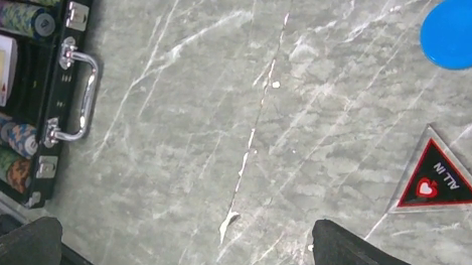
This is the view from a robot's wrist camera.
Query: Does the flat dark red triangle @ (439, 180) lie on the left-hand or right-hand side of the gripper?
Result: right
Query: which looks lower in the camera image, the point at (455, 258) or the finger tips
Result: the point at (455, 258)
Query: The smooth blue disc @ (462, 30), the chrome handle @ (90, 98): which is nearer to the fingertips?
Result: the smooth blue disc
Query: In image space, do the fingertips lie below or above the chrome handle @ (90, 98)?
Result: below
